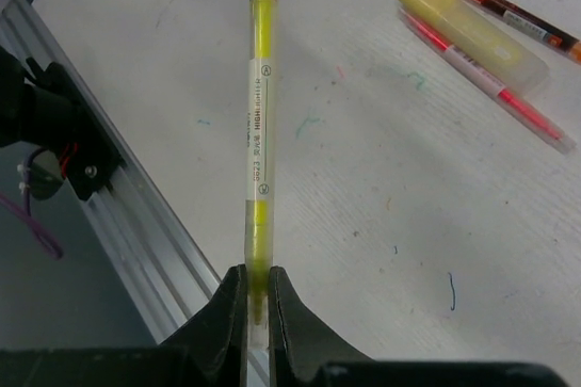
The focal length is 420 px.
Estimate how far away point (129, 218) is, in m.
0.436
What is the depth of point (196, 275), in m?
0.379
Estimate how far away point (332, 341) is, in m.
0.079
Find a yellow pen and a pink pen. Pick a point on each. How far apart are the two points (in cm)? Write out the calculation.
Yellow pen: pixel (259, 235), depth ≈ 14.2 cm
Pink pen: pixel (468, 67), depth ≈ 28.2 cm
Gap in the image plane ≈ 17.2 cm
Depth gap = 28.2 − 14.2 = 14.0 cm
Total distance = √(gap in the image plane² + depth gap²) = √(17.2² + 14.0²) = 22.2 cm
